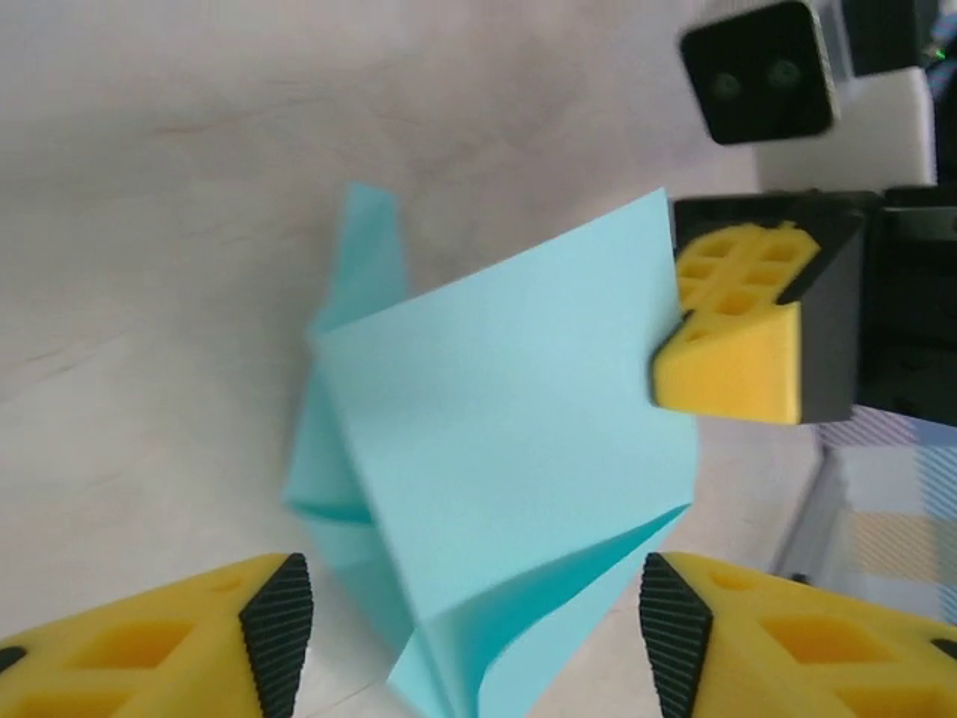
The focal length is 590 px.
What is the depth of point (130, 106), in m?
0.149
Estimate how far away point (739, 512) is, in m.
0.437
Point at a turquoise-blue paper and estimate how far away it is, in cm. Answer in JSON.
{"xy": [489, 471], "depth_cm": 14.6}
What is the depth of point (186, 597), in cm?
7.3
